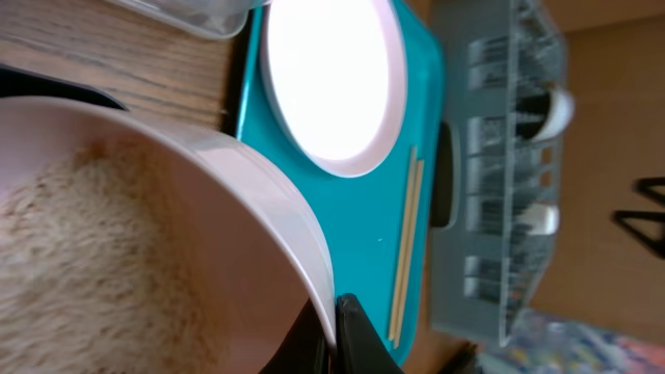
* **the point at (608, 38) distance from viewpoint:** 85.3 centimetres.
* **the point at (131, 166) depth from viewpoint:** 10.8 centimetres.
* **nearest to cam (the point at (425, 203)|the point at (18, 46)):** The point at (18, 46).
